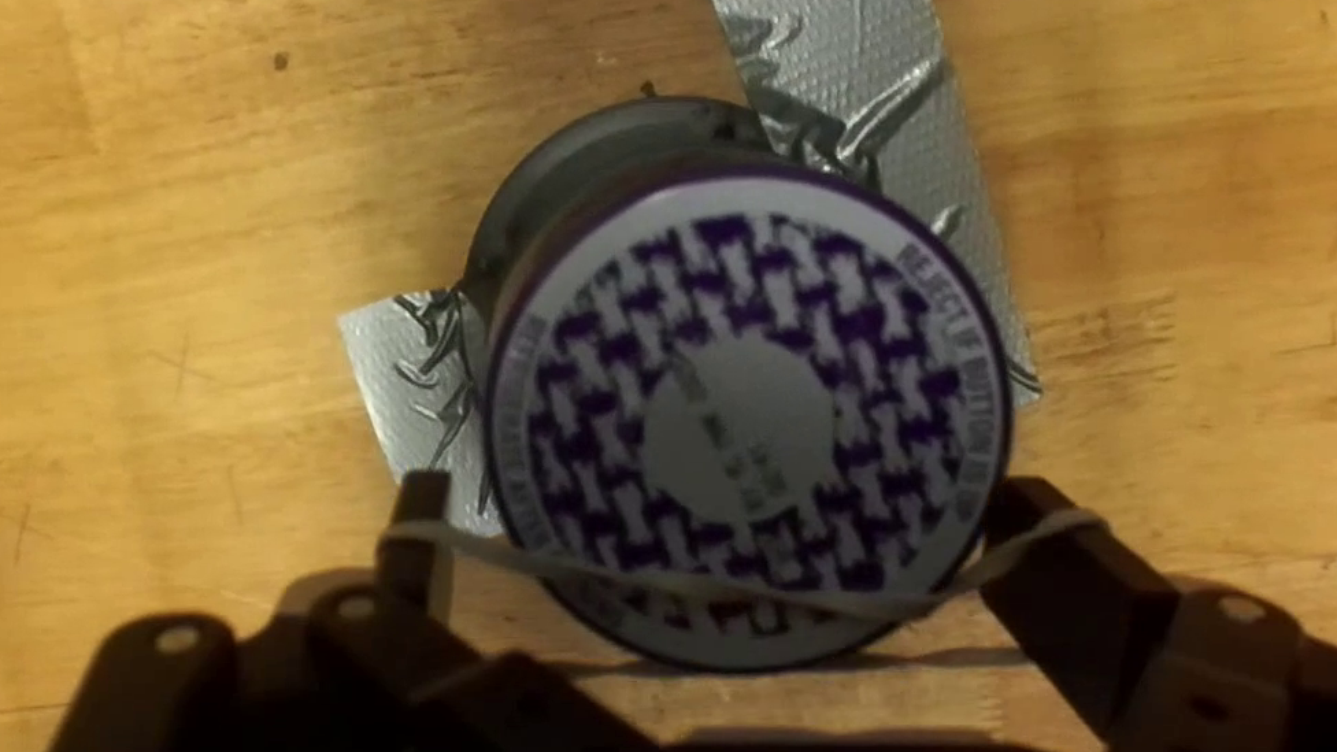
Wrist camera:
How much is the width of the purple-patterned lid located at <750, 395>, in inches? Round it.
3

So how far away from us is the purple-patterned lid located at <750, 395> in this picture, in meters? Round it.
0.14

